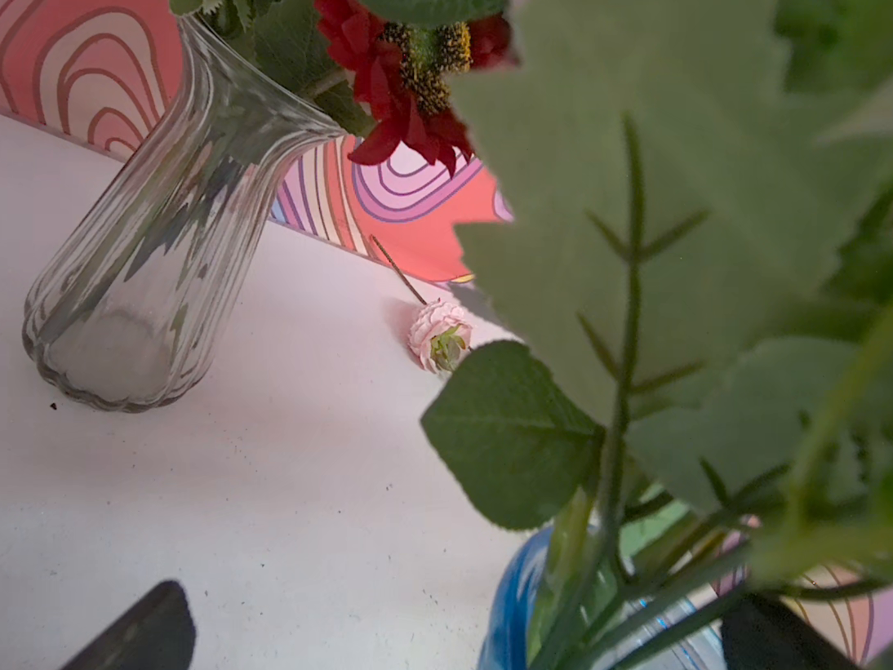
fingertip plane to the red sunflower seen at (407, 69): 146 mm.
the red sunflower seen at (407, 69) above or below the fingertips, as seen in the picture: Above.
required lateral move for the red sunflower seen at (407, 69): Left.
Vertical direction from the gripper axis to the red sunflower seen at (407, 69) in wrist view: Up.
